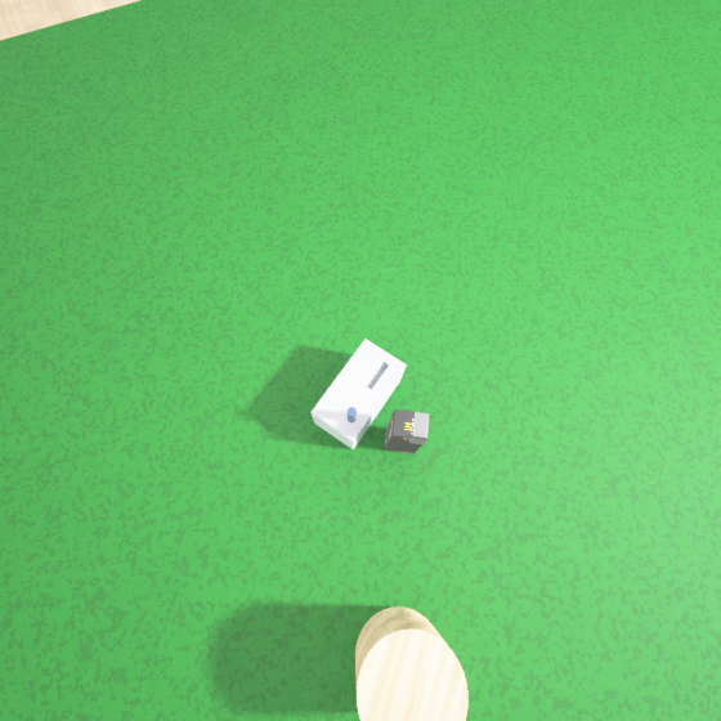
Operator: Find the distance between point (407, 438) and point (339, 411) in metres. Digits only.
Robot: 0.051
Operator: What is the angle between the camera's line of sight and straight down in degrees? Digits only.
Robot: 20
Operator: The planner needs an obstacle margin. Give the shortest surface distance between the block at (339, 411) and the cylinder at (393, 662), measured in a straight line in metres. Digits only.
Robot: 0.103
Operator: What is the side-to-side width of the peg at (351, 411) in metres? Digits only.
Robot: 0.006
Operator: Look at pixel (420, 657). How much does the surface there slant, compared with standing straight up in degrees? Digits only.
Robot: 90
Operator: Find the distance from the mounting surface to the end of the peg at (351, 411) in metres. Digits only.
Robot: 0.019
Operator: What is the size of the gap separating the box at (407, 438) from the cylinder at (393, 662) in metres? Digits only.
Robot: 0.098
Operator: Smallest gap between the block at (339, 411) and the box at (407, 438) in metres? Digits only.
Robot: 0.011
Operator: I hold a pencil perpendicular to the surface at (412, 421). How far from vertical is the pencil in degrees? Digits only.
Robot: 0
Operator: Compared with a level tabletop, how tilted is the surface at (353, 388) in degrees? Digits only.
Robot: 0
